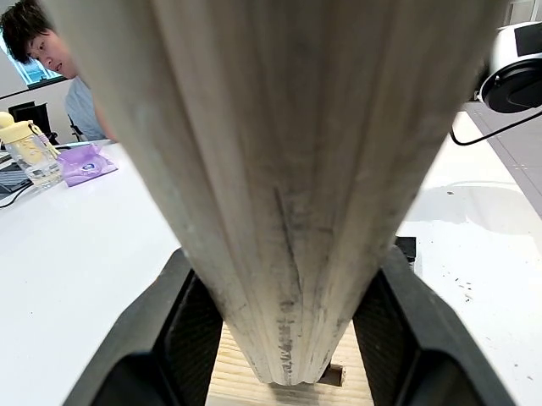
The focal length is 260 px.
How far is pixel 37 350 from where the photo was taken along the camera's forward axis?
26.5cm

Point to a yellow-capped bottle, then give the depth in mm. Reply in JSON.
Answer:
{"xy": [30, 148], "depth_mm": 610}

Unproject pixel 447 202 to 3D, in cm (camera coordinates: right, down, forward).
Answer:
(21.5, -2.0, 32.7)

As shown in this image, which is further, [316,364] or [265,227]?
[316,364]

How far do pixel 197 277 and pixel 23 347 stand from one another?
34.9 cm

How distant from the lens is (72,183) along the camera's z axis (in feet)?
2.049

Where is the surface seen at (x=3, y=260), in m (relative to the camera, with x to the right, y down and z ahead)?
(-0.446, 0.069, 0.411)

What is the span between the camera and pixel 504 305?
214mm

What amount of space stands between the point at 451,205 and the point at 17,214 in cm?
82.5

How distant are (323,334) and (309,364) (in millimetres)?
27

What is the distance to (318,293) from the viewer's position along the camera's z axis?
0.063 metres

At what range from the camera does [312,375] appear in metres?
0.108

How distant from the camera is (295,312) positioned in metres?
0.067

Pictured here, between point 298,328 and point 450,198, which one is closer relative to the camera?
point 298,328

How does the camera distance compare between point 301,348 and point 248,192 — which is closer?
point 248,192

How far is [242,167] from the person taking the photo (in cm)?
4.2

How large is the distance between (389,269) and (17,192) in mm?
934

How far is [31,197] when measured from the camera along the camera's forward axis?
0.626m
